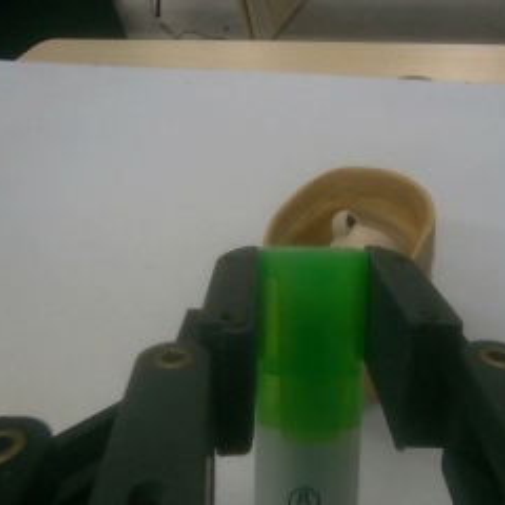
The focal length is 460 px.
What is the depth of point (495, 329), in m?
0.230
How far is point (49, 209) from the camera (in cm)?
37.3
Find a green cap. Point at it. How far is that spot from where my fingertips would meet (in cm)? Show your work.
Where the fingertips would meet: at (306, 279), depth ≈ 11.2 cm
Green cap: at (312, 278), depth ≈ 9.1 cm
Forward = object depth - fingertip depth = 9.1 - 11.2 = -2.1 cm
Right of the fingertips ≈ -0.1 cm
Down from the fingertips ≈ -0.1 cm
Distance = sqrt(forward^2 + right^2 + down^2) = sqrt((-2.1)^2 + (-0.1)^2 + (-0.1)^2) = 2.1 cm
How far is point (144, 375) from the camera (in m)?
0.065
